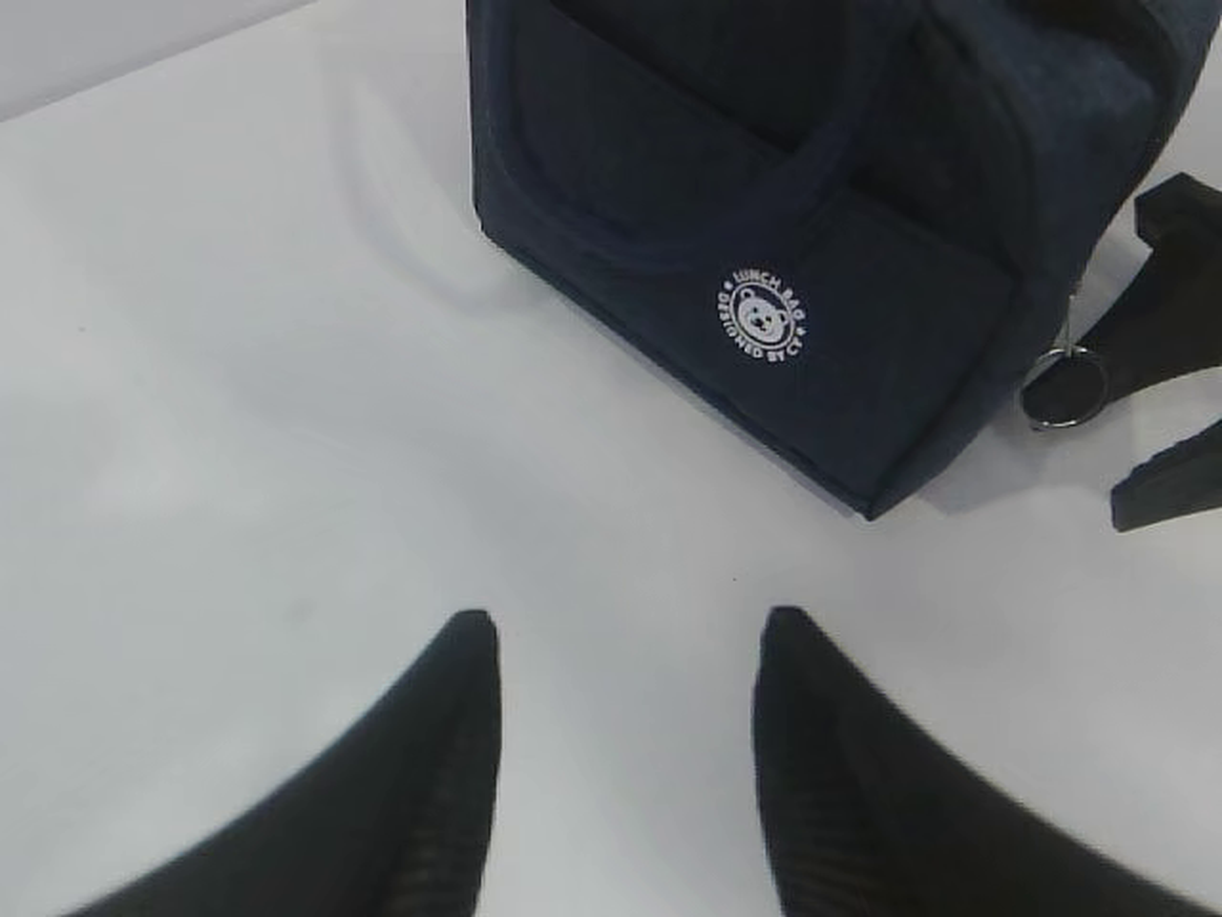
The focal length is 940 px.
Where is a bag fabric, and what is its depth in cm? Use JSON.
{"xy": [837, 209], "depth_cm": 23.7}
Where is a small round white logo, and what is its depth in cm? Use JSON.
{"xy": [760, 310], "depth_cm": 28.0}
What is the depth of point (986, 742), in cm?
30.6
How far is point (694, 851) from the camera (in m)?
0.293
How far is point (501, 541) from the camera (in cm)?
34.3
